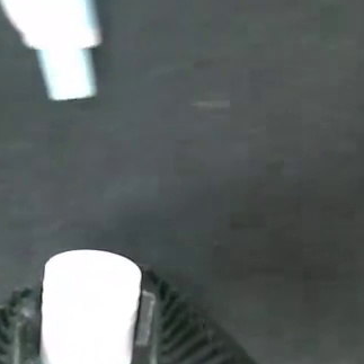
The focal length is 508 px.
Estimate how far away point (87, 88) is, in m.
0.114
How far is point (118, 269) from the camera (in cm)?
11.6
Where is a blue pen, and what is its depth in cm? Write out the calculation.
Position in the image: (55, 27)
Endpoints: (19, 32), (96, 14)
Apparent span = sqrt((96 - 19)**2 + (32 - 14)**2) = 79 px
Actual span ~ 1.7 cm
Depth = focal length * actual span / apparent span = 508 * 1.7 / 79 = 10.9 cm
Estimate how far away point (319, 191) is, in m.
0.124
